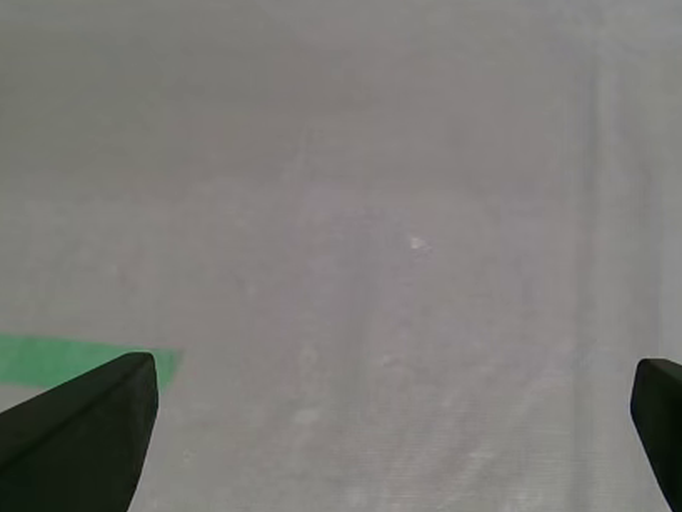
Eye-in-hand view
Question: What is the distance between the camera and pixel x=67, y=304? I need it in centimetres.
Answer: The camera is 25.5 centimetres from pixel x=67, y=304.

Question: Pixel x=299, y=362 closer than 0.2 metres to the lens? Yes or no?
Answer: no

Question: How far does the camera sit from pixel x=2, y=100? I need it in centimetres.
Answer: Roughly 26.6 centimetres.

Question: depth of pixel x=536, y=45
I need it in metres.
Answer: Roughly 0.280 metres.

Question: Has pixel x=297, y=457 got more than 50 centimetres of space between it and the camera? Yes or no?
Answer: no

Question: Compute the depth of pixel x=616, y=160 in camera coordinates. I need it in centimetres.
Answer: That's 27.3 centimetres.

